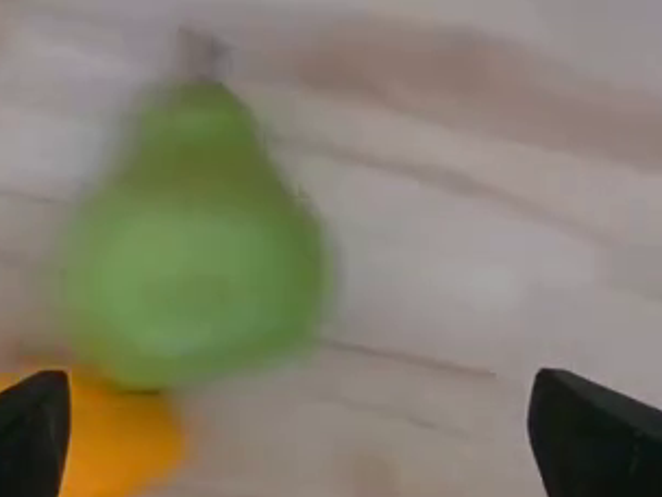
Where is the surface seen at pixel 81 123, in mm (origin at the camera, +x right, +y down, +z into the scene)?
(-80, -40, 218)

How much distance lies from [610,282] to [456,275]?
0.055 m

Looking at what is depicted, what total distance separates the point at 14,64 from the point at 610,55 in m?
0.195

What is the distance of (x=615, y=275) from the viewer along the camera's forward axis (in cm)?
26.0

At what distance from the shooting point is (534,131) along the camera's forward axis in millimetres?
249

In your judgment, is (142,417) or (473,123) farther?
(473,123)

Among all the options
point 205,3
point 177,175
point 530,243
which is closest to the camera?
point 177,175

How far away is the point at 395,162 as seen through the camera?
9.46 inches

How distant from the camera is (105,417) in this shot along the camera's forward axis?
0.190m

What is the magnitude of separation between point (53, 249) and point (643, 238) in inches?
7.92

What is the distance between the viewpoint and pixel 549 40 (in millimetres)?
247

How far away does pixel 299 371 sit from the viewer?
0.788ft

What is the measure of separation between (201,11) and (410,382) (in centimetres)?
14.2

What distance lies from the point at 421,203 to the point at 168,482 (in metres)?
0.128

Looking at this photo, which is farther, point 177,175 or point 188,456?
point 188,456

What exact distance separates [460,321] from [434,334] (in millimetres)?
10

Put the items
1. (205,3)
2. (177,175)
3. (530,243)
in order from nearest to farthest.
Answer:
(177,175) → (205,3) → (530,243)

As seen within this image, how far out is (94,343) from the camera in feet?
0.601

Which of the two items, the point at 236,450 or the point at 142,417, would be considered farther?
the point at 236,450

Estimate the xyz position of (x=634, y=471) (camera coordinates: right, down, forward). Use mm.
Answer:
(35, 26, 86)

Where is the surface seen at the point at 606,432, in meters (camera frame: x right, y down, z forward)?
(0.033, 0.023, 0.091)

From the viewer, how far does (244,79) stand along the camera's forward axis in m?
0.228

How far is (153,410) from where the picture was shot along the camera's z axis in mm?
199
